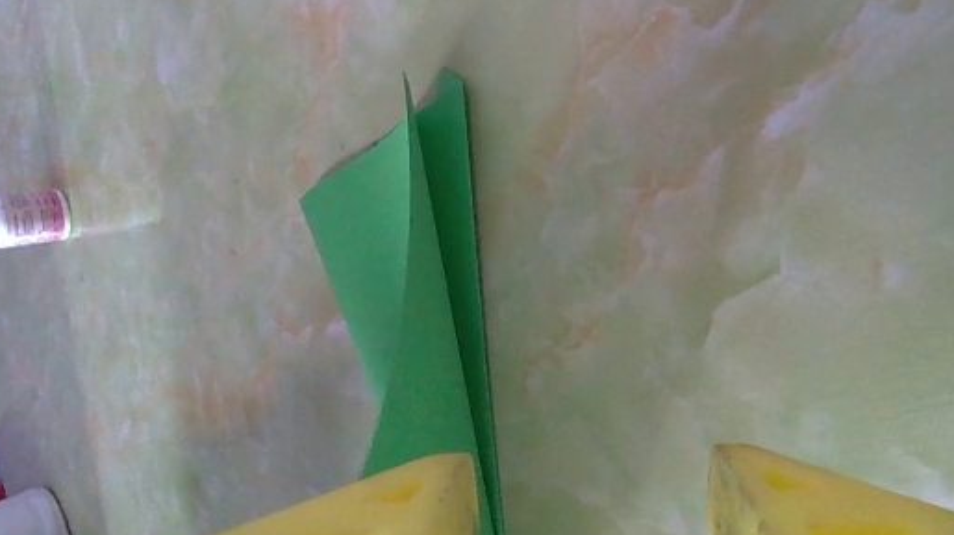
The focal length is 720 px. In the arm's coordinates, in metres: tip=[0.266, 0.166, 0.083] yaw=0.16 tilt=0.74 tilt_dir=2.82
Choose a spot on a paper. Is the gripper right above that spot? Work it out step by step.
Paper: pixel (410, 293)
Going straight down, the gripper lands at: (810, 342)
Offset right in the image ≈ -0.104 m
Offset up in the image ≈ 0.002 m
Image right, in the arm's axes = (cos(yaw), sin(yaw)) = (cos(0.16), sin(0.16)) = (0.987, 0.159)
Image up, in the arm's axes = (-sin(yaw), cos(yaw)) = (-0.159, 0.987)
Move = offset right × image right + offset up × image up = -0.104 × (0.987, 0.159) + 0.002 × (-0.159, 0.987) = (-0.103, -0.015) m
New position = tip + move = (0.266, 0.166) + (-0.103, -0.015) = (0.163, 0.151) m
Distance to move = √((-0.103)² + (-0.015)²) = 0.104 m
Lined up (within 0.02 m)? 0.104 ≥ 0.02, so no
